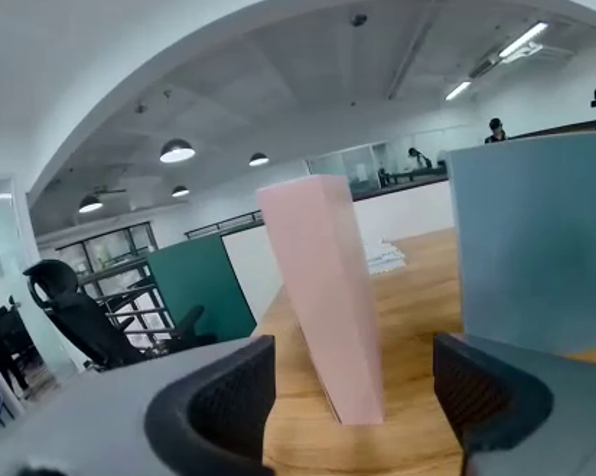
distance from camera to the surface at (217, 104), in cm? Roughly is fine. approximately 427 centimetres
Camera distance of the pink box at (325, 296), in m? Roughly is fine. approximately 0.21 metres
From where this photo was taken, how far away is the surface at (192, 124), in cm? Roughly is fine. approximately 473 centimetres
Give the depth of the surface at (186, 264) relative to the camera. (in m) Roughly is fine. approximately 1.24 metres
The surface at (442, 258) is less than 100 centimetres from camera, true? yes
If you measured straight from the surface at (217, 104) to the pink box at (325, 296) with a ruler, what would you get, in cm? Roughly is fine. approximately 531 centimetres
